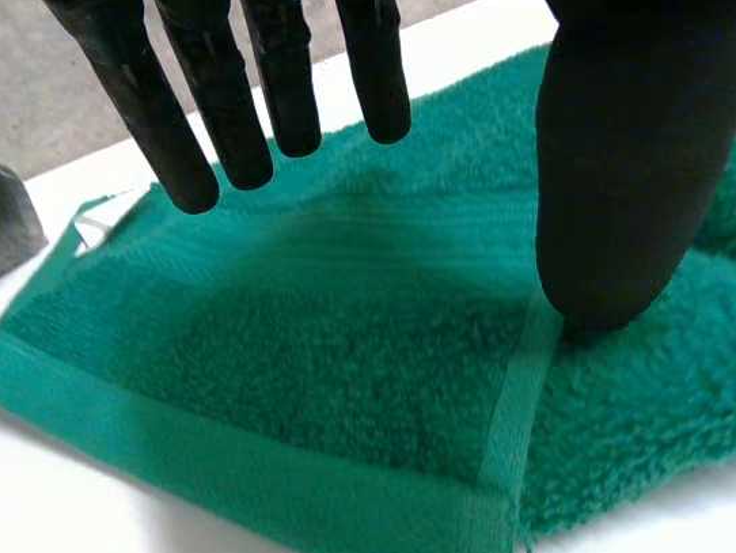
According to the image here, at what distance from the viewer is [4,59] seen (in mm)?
501

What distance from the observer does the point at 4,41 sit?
0.497m

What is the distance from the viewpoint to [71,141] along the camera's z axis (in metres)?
0.554

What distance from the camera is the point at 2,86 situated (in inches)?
19.94

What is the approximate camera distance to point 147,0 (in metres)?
0.545

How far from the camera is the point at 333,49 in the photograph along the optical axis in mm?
682

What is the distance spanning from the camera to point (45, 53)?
517mm

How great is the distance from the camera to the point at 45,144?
542mm

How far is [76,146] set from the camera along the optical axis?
559 millimetres

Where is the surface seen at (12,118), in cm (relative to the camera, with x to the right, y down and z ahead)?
(-35.1, -15.6, 52.0)
